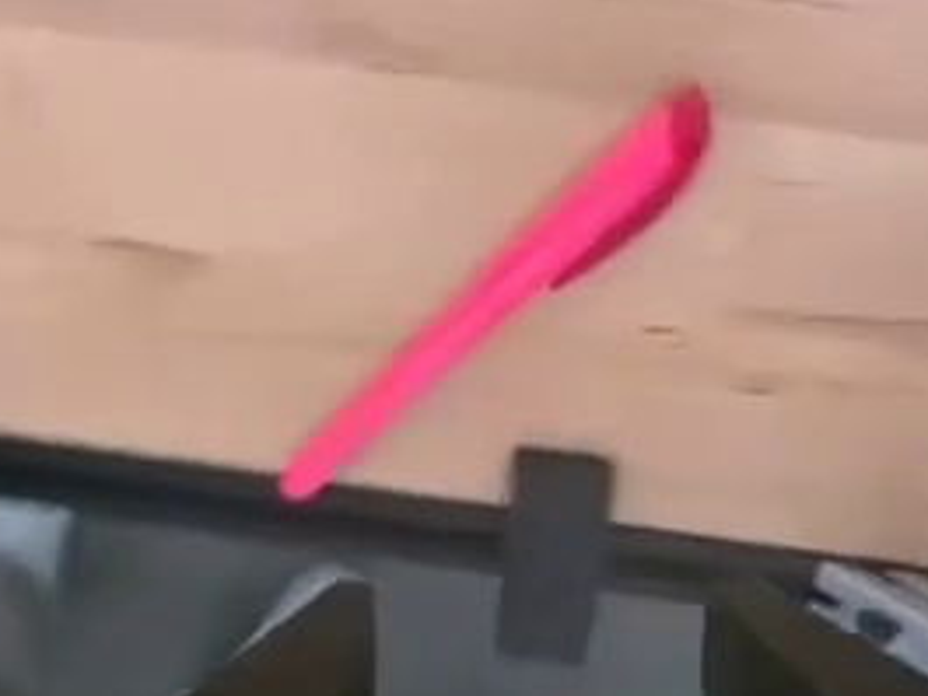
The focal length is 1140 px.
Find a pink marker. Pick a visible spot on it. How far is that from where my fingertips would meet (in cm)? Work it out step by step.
Where the fingertips would meet: at (548, 624), depth ≈ 10.9 cm
Pink marker: at (502, 288), depth ≈ 26.7 cm
Ahead = object depth − fingertip depth = 26.7 − 10.9 = 15.8 cm
Right of the fingertips ≈ 0.5 cm
Down from the fingertips ≈ -5.2 cm
Total distance = √(ahead² + right² + down²) = √(15.8² + 0.5² + (-5.2)²) = 16.6 cm
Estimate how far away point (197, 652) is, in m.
0.330
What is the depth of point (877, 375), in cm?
27.0
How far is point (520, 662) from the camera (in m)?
0.319
